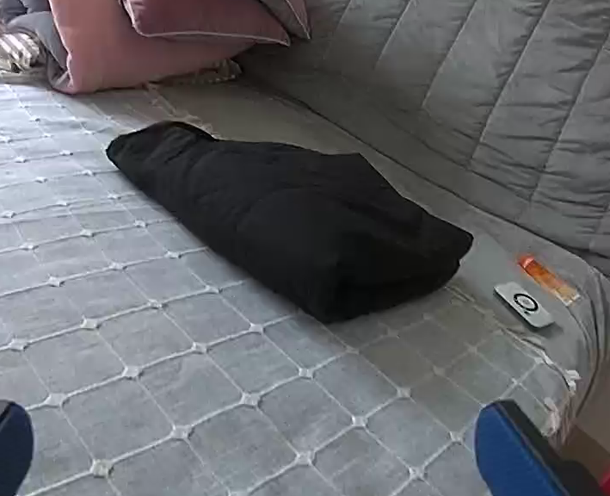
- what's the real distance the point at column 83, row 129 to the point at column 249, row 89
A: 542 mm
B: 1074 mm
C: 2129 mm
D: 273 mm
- A
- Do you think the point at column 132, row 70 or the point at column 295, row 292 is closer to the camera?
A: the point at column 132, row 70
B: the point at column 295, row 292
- B
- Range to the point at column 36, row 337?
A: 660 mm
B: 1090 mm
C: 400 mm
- C
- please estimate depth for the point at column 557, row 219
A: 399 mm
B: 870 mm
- B
